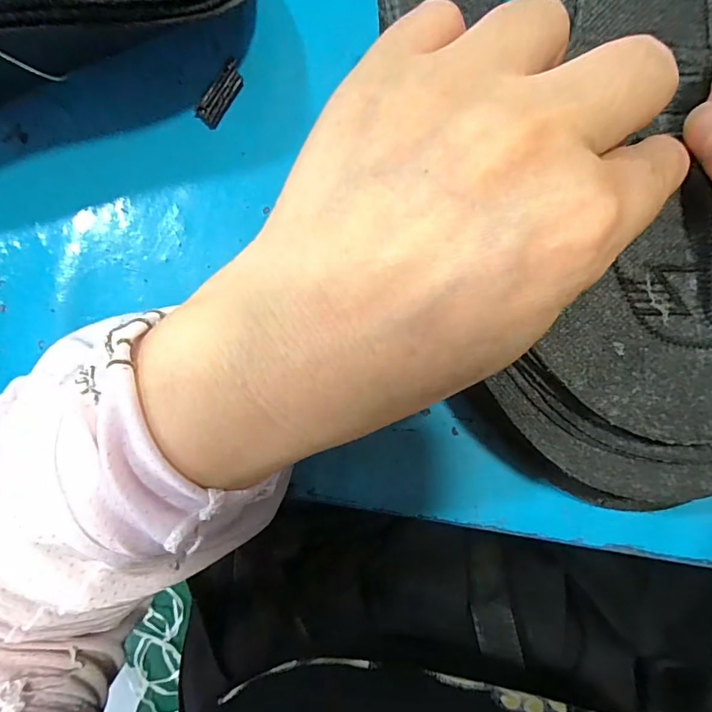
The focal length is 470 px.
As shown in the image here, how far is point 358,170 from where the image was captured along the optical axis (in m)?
0.11

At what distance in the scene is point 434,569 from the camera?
31.2 centimetres

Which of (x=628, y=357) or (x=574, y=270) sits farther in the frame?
(x=628, y=357)

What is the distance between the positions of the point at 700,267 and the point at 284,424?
14.4 centimetres

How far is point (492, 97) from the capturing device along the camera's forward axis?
0.331 feet

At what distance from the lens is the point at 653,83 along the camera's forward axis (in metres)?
0.11

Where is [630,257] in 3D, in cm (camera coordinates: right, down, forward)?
(9.1, -3.3, 15.5)

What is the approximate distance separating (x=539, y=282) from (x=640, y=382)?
0.264ft

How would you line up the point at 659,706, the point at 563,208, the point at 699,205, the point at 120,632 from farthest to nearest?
the point at 659,706 > the point at 120,632 > the point at 699,205 > the point at 563,208

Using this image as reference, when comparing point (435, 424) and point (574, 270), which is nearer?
point (574, 270)

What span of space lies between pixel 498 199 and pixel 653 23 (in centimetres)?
11.3

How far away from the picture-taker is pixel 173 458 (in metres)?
0.12

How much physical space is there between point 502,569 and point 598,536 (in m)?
0.11

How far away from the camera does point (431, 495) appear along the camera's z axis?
0.717ft

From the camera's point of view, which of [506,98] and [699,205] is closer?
[506,98]

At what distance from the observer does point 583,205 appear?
0.10 metres

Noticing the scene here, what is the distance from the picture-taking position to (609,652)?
0.986 feet

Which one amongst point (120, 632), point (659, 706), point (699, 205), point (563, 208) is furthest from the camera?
point (659, 706)

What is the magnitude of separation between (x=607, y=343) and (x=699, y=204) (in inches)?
2.11

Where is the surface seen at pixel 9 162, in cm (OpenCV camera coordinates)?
(-16.8, -9.4, 22.8)

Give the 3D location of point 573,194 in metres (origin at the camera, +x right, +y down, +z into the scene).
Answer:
(0.045, -0.033, 0.096)

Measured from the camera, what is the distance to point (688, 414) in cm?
15.5

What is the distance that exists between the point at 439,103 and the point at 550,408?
0.371 feet
